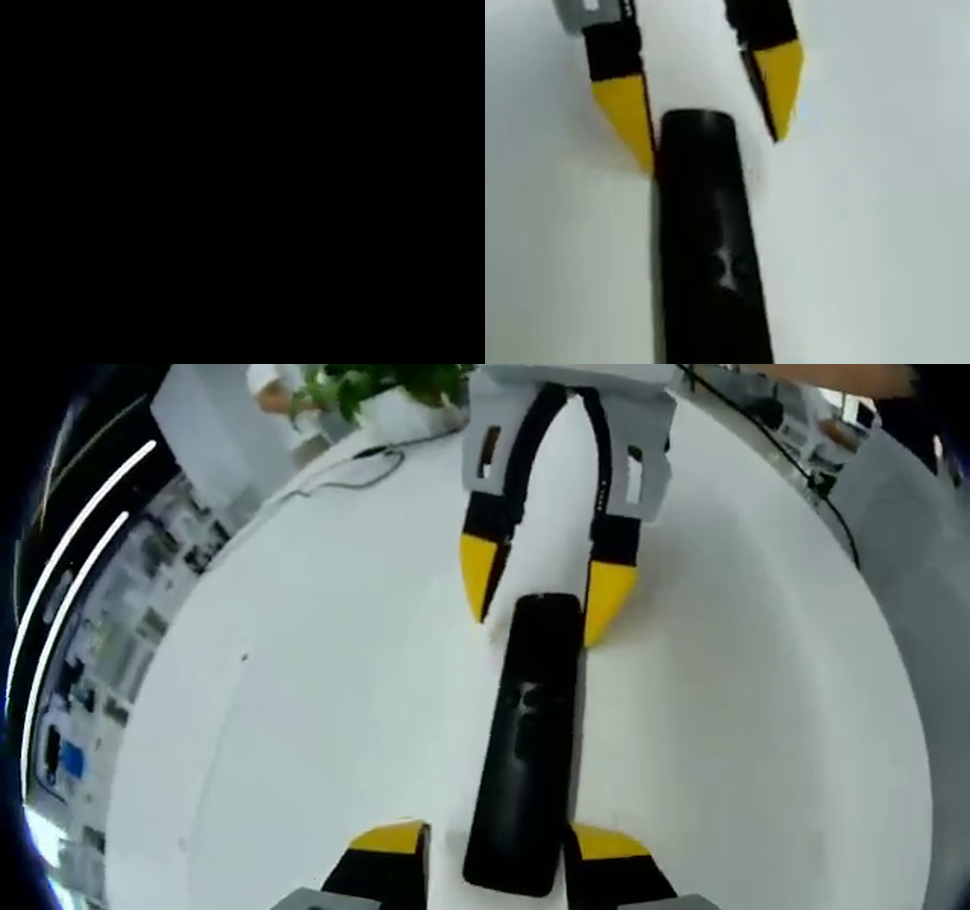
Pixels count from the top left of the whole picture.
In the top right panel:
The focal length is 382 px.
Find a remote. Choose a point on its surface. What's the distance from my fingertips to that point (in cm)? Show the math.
Where the fingertips would meet: pixel (768, 349), depth ~ 12.8 cm
Remote: pixel (714, 274), depth ~ 13.6 cm
Ahead = object depth - fingertip depth = 13.6 - 12.8 = 0.8 cm
Right of the fingertips ~ -1.9 cm
Down from the fingertips ~ -2.6 cm
Straight-line distance = sqrt(ahead**2 + right**2 + down**2) = sqrt(0.8**2 + (-1.9)**2 + (-2.6)**2) = 3.3 cm
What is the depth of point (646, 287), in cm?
14.6
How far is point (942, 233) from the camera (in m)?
0.194
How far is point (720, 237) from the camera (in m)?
0.145
